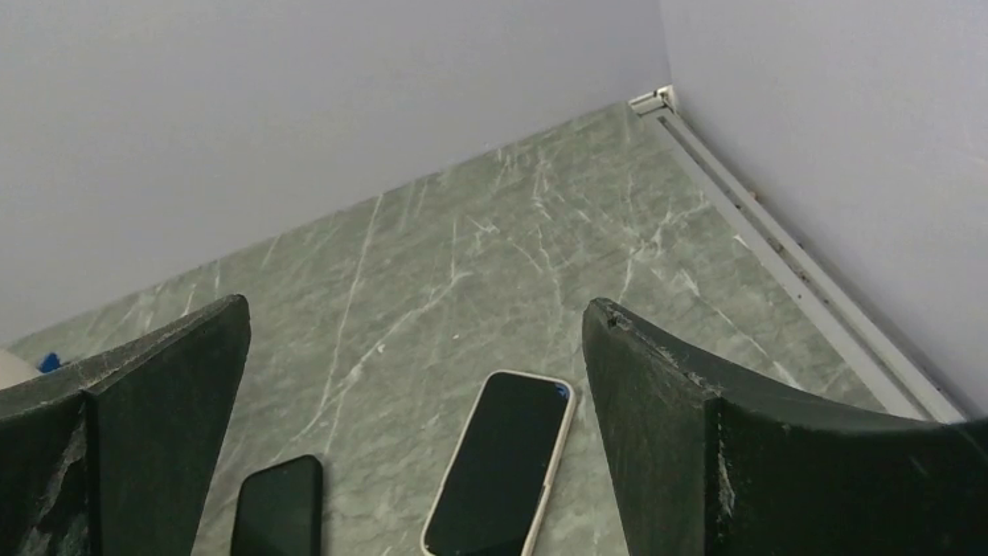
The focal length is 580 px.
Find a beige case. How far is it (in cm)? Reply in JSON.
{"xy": [569, 413], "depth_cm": 42.6}
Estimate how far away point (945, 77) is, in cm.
30.1
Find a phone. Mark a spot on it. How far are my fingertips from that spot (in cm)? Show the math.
Where the fingertips would meet: at (415, 308), depth ≈ 14.9 cm
Phone: at (487, 510), depth ≈ 39.4 cm
Forward = object depth - fingertip depth = 39.4 - 14.9 = 24.5 cm
Right of the fingertips ≈ 4.0 cm
Down from the fingertips ≈ 17.0 cm
Straight-line distance = sqrt(forward^2 + right^2 + down^2) = sqrt(24.5^2 + 4.0^2 + 17.0^2) = 30.1 cm
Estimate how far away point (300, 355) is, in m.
0.587
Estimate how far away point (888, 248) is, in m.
0.398
